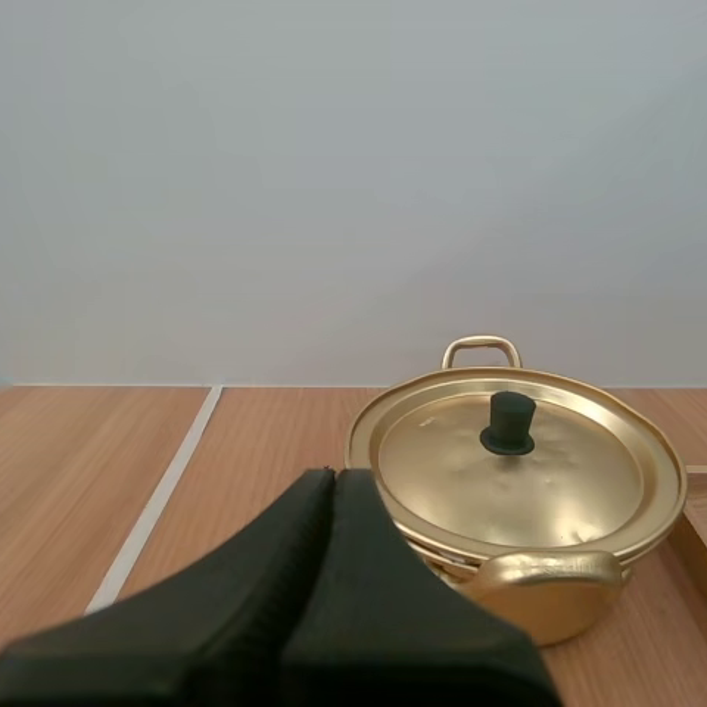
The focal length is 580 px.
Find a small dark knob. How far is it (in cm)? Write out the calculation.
Pixel: (505, 438)
Edge pixels: (506, 454), (509, 392)
Size in pixels = √((509 − 506)² + (454 − 392)²) = 62 px
True size ≈ 3.1 cm
Depth = focal length × true size ÷ size in pixels = 580 × 3.1 ÷ 62 = 29.0 cm
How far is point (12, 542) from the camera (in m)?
0.342
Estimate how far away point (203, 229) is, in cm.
45.7
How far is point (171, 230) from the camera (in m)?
0.457
